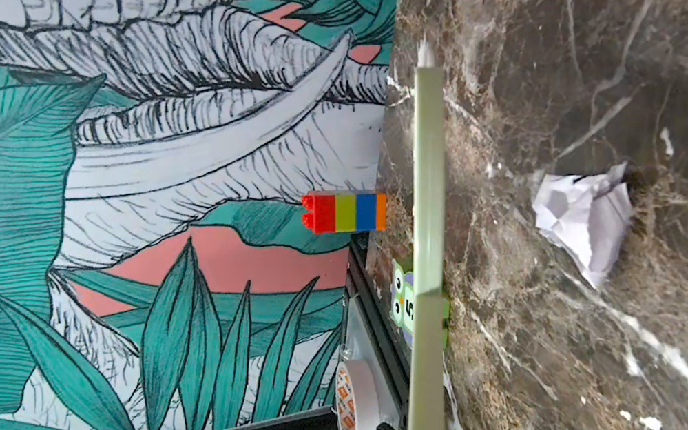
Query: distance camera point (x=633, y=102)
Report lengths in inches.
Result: Maybe 6.2in.
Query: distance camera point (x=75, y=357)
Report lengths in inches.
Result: Maybe 21.8in.
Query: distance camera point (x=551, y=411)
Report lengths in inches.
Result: Maybe 8.2in.
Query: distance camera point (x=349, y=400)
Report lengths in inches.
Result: Maybe 20.4in.
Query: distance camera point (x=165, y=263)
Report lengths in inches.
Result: Maybe 20.6in.
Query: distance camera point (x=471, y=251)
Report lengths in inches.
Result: Maybe 11.1in.
